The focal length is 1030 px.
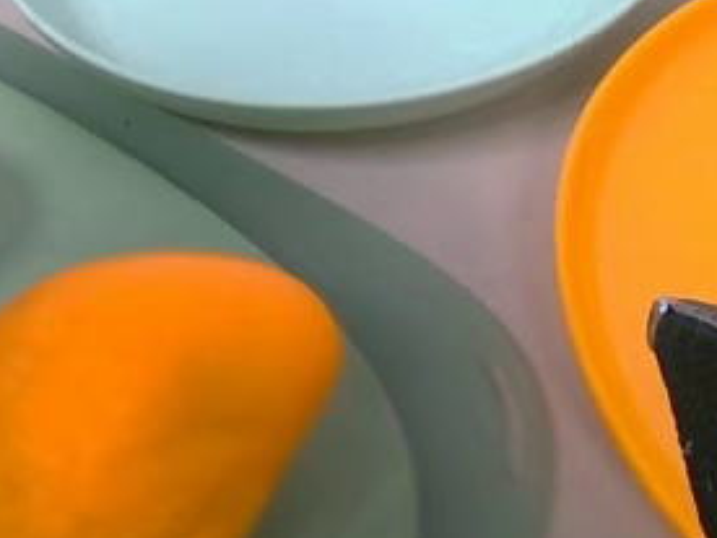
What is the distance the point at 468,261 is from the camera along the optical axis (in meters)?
0.225

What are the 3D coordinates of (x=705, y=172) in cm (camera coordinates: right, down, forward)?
(7.3, -2.0, 23.0)

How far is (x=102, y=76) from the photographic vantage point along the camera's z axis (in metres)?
0.244

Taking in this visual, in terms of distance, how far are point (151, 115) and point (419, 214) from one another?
7.0cm

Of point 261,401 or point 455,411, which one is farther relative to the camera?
point 455,411

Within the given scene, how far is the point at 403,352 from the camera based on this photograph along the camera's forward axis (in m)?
0.210

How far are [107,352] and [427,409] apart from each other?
0.247 ft

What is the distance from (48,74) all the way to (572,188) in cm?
13.5

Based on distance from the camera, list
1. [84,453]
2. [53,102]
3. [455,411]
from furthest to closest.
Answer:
[53,102]
[455,411]
[84,453]

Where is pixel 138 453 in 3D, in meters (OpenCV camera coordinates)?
(-0.031, 0.026, 0.140)

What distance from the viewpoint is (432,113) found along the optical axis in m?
0.234

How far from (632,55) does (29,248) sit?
139 millimetres

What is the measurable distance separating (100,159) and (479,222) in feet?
0.292

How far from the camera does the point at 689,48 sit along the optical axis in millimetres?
244

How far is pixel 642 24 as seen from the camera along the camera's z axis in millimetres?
259

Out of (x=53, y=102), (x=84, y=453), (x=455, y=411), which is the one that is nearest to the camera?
(x=84, y=453)

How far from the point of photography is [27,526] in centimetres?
13.2

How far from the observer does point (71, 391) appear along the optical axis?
143mm

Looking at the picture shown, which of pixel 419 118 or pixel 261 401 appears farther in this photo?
pixel 419 118

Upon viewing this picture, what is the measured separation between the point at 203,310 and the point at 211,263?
14 mm

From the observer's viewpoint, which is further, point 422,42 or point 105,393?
point 422,42

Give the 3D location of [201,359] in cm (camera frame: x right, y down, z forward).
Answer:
(-2.4, 1.4, 15.1)

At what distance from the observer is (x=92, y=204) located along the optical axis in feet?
0.759
